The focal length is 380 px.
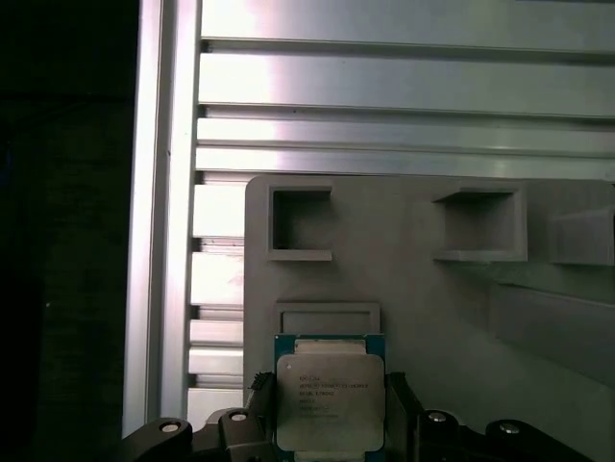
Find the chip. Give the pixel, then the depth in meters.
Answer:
[330,409], 0.149 meters

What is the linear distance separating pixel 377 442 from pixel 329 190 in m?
0.112

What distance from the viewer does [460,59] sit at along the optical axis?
0.231 meters

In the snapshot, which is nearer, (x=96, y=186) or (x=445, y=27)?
(x=445, y=27)

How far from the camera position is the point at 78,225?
3.487ft

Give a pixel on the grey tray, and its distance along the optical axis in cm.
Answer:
[432,318], 21.8 cm

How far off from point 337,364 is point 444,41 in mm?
199

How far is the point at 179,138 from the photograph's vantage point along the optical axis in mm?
227

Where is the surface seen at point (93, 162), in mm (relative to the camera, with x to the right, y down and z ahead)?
(-602, -209, 1069)

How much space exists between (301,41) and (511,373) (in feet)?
0.760

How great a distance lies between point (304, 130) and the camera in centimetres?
22.9

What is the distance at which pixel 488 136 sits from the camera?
228 millimetres

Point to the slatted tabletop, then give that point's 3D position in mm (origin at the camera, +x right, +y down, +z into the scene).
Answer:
[384,77], at (47, -96, 229)

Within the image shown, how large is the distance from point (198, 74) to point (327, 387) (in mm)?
191

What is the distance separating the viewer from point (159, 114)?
0.227 meters

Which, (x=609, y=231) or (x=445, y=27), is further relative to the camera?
(x=445, y=27)

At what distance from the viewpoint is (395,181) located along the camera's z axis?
22.1 centimetres

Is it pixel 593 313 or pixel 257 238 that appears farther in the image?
pixel 257 238

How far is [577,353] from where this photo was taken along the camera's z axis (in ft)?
0.495

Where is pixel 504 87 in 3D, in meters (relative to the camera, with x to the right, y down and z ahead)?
(0.120, -0.090, 0.229)
